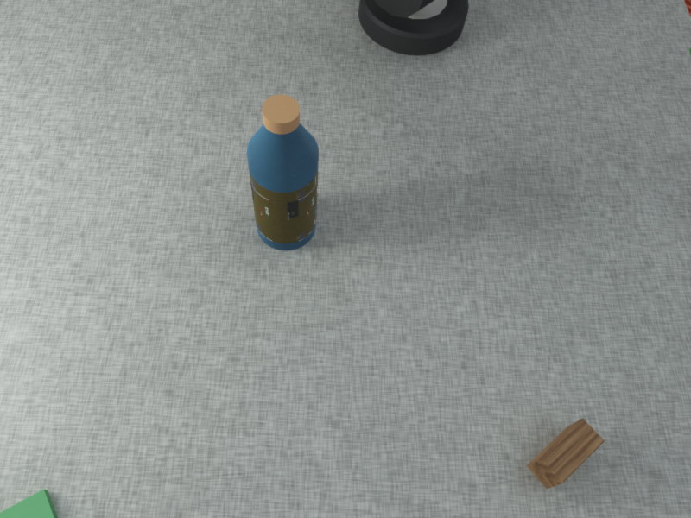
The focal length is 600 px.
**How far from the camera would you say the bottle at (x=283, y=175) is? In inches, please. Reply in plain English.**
The distance from the camera to the bottle at (x=283, y=175) is 20.1 inches.

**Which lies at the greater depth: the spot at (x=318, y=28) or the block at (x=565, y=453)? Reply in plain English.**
Of the spot at (x=318, y=28) and the block at (x=565, y=453), the one farther from the camera is the spot at (x=318, y=28).

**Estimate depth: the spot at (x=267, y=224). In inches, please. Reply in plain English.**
From where the picture was taken, the spot at (x=267, y=224) is about 23.0 inches away.

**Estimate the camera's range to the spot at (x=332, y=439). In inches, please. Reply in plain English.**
The distance between the camera and the spot at (x=332, y=439) comes out to 21.1 inches.

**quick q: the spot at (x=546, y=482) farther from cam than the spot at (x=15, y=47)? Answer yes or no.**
No

